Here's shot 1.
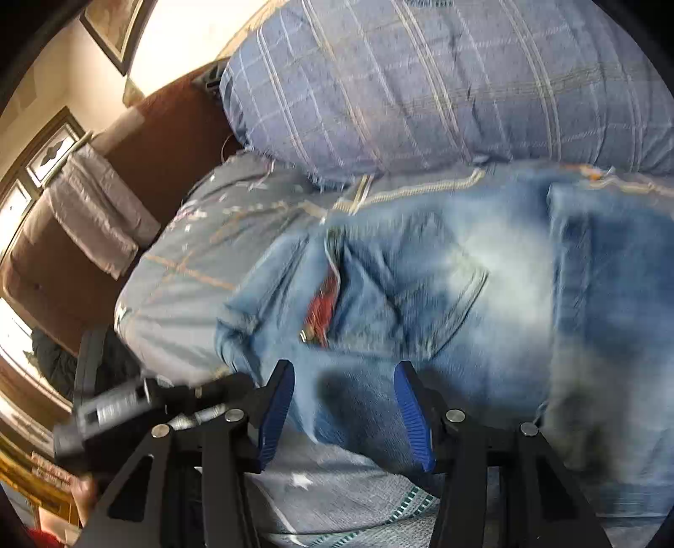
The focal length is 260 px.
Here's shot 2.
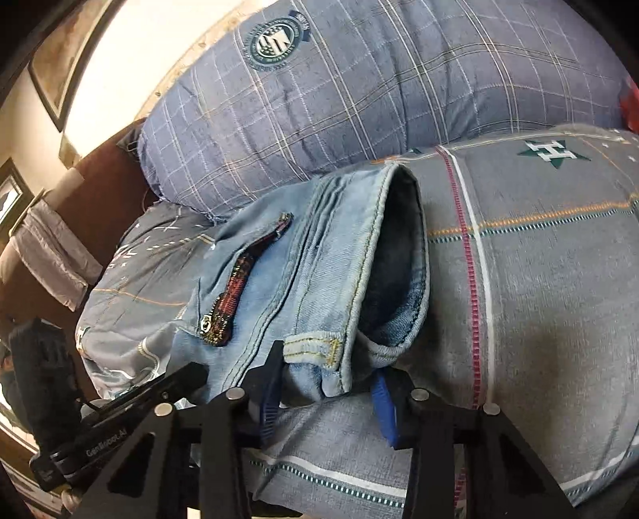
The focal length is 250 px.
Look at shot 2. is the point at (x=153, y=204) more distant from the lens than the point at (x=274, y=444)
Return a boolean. true
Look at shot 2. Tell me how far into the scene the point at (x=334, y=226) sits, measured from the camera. ~15.5 centimetres
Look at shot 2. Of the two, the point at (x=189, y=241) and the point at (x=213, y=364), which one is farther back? the point at (x=189, y=241)
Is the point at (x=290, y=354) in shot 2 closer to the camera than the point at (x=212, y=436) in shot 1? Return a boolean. false
